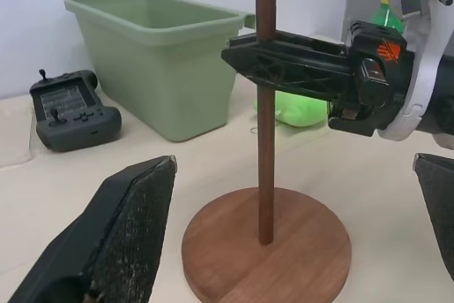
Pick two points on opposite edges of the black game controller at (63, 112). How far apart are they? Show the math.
Real size ~ 9.1 cm
Endpoints: (36, 118), (104, 105)
Apparent size = sqrt((104 - 36)**2 + (118 - 105)**2) = 69 px
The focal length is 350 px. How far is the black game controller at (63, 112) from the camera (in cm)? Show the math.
Depth = focal length * real size / apparent size = 350 * 9.1 / 69 = 46.2 cm
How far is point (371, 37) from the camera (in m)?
0.177
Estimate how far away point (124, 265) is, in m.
0.067
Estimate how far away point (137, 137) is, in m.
0.453
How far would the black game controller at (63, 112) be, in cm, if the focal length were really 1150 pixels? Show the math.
Depth = focal length * real size / apparent size = 1150 * 9.1 / 69 = 151.7 cm
